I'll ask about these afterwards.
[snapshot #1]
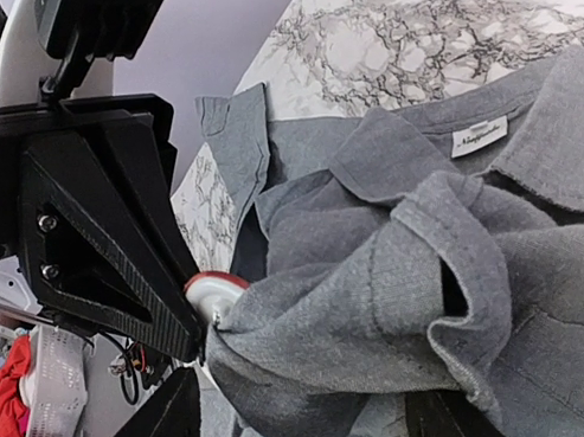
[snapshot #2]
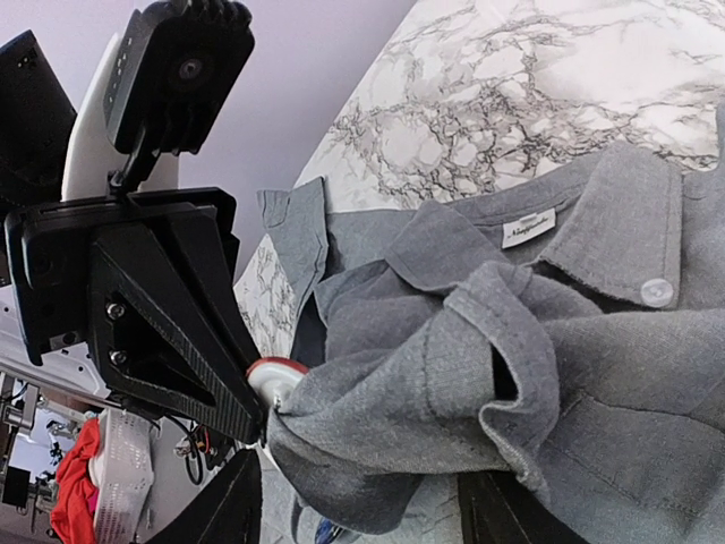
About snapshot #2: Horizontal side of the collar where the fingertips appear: left
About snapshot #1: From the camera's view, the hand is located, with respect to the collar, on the left.
